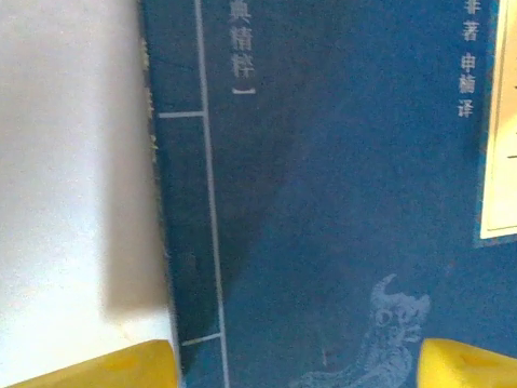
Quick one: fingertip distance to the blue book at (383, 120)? roughly 5.9 centimeters
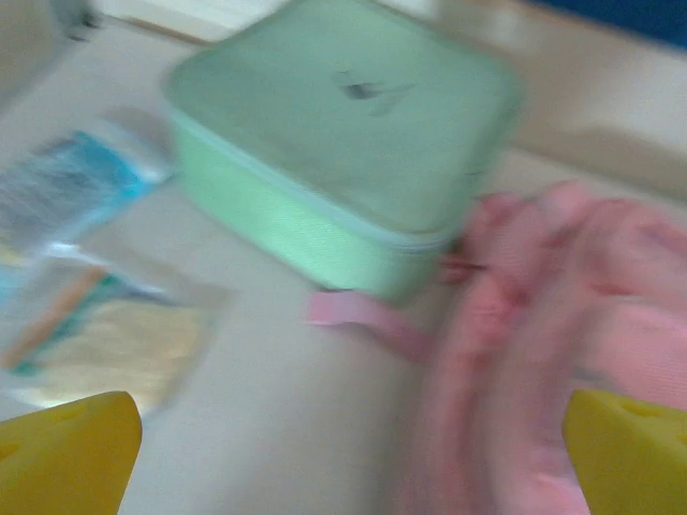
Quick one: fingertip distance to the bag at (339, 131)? roughly 22.9 centimeters
